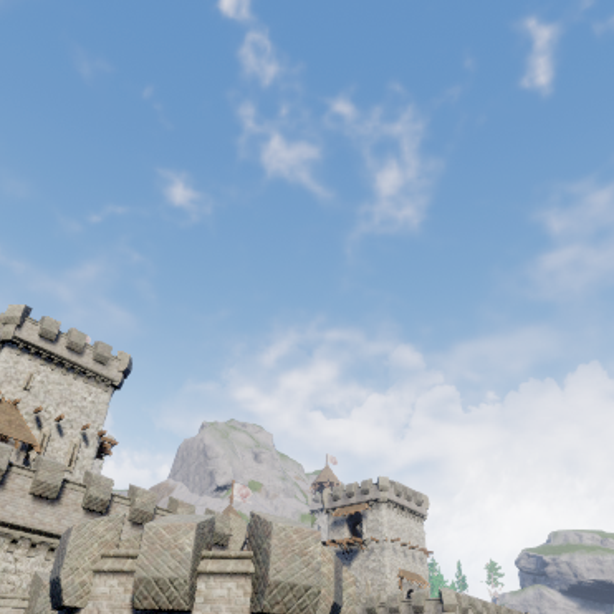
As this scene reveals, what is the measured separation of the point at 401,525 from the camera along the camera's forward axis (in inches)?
2852

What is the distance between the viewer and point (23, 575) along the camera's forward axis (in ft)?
83.2

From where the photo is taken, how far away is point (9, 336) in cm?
4108

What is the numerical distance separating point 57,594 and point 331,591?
22.2ft

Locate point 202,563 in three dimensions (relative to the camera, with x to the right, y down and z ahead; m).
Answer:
(-2.51, 6.11, 12.31)

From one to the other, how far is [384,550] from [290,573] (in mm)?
62833

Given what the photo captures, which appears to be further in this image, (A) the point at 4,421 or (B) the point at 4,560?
(A) the point at 4,421

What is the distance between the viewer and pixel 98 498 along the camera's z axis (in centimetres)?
2884

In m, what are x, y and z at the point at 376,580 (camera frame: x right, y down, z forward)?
(8.49, 34.72, 66.90)

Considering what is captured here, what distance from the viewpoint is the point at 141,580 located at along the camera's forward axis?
11870mm

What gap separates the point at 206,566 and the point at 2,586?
18.9 metres

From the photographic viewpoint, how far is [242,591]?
1178 cm

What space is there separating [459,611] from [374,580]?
575 inches

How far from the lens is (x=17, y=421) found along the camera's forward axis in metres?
38.1

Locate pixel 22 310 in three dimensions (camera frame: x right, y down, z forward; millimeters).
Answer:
(-23452, 458, 42136)

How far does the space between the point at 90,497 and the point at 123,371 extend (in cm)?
2005

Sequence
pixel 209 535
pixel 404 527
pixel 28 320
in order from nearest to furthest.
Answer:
pixel 209 535 < pixel 28 320 < pixel 404 527

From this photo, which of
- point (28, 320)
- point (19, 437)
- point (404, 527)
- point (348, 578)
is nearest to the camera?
point (348, 578)

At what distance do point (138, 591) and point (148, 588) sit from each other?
258 mm

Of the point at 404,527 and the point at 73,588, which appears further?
the point at 404,527

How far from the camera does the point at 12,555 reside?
25.3 meters

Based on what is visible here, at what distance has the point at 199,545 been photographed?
40.7 feet
